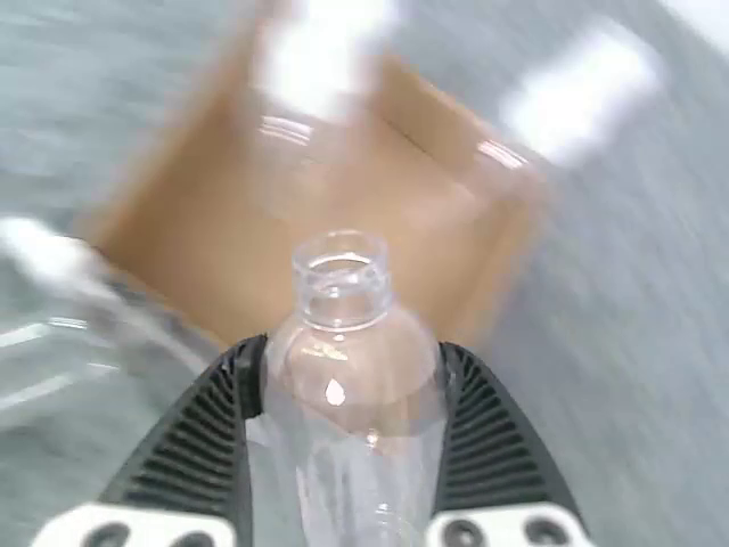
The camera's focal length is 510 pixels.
Need depth of the spot at (115, 117) from the camera. I need it in centimeters. Answer in a sentence.
Answer:
Seen from the camera, the spot at (115, 117) lies at a depth of 27.5 centimeters.
distance camera the spot at (509, 523)
I need it in centimeters. Answer in a sentence.
Answer:
The camera depth at the spot at (509, 523) is 7.7 centimeters.
Is the spot at (113, 448) nearer than 20 centimeters to the camera or not?
Answer:
No.
40 centimeters: is the spot at (85, 298) farther than that from the camera?
Answer:
No.
Which is farther out, the spot at (542, 492) or the spot at (507, 42)? Answer in a sentence.
Answer:
Looking at the spot at (542, 492) and the spot at (507, 42), the one further back is the spot at (507, 42).
